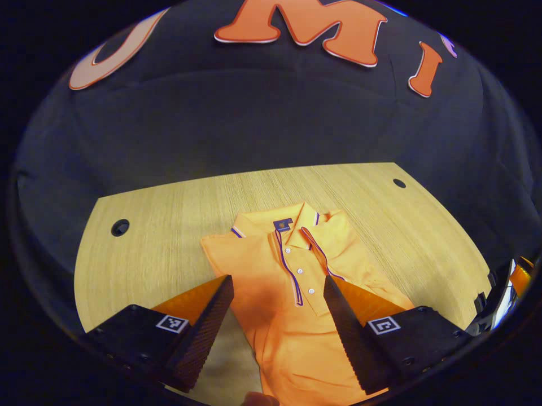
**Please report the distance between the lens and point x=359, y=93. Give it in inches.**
13.1 inches

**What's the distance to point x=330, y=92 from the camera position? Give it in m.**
0.343 meters

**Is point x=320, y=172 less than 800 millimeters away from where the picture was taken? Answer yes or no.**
yes

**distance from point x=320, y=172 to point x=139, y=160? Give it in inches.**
19.7 inches

